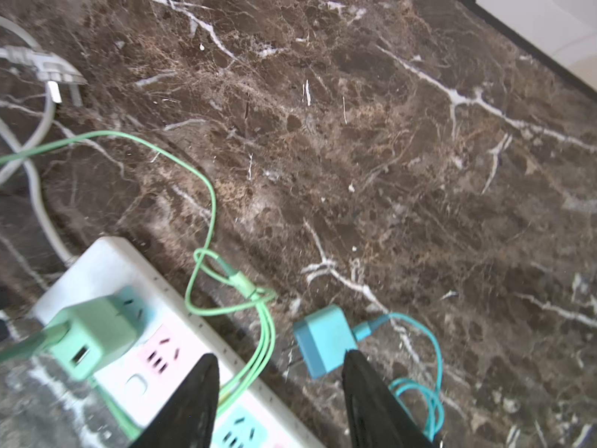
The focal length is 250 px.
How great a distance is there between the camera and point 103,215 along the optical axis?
0.23 metres

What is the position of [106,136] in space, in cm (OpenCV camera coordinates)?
(-18.9, -8.1, 23.3)

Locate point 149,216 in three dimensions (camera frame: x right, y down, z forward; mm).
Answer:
(-144, -7, 231)

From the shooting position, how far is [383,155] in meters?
0.27

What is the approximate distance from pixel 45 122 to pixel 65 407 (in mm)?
243

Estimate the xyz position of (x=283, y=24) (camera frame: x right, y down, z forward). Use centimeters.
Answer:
(-1.7, -20.0, 26.7)

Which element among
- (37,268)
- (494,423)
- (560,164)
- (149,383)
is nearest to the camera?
(149,383)

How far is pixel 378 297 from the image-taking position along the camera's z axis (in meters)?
0.25

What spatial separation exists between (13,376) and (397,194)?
0.39 m

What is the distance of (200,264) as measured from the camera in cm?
22.5

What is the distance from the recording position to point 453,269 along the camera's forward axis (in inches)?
10.30

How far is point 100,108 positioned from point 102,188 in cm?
7.7

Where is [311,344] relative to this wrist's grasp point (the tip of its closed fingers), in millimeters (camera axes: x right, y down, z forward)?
(17, 44, 117)

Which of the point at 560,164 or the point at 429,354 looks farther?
the point at 560,164

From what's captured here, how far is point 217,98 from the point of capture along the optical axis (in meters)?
0.25

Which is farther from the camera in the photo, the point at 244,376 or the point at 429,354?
the point at 429,354

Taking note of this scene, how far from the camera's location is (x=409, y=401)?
243 millimetres

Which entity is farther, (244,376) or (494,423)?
(494,423)

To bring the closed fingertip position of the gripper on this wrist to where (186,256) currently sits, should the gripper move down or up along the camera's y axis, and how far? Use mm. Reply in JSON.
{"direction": "up", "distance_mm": 21}

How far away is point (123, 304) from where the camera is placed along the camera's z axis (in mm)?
193

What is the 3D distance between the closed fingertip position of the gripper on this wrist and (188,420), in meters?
0.04

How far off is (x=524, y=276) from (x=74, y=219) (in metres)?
0.45

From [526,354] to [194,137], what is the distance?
1.254 feet

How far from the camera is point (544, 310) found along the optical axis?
26.9 cm

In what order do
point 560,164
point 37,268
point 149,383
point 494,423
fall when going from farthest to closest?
point 560,164
point 494,423
point 37,268
point 149,383

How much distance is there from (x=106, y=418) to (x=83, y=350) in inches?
4.53

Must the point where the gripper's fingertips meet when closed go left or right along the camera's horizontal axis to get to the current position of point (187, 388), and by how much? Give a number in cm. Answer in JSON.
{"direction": "left", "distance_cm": 2.6}
